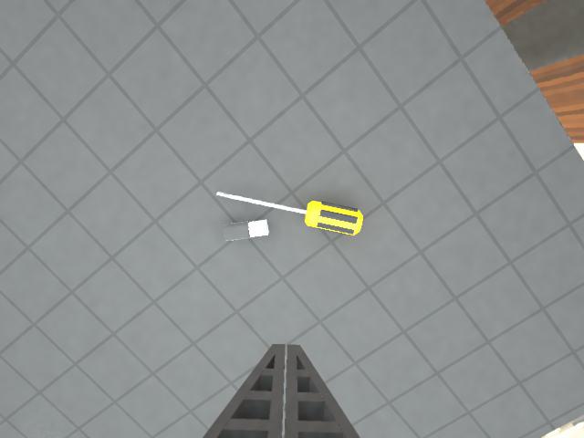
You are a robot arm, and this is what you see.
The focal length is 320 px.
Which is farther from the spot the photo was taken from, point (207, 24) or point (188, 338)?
point (188, 338)
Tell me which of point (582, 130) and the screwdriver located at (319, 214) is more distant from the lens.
point (582, 130)
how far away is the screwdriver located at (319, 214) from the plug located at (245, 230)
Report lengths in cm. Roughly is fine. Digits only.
6
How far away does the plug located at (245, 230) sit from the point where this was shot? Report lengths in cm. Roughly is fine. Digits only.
27
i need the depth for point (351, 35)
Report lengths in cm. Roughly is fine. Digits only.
24
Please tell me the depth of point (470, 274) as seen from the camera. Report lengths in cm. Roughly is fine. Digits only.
28
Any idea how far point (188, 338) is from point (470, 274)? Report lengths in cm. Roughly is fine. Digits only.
26
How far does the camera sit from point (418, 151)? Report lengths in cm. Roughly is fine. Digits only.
26
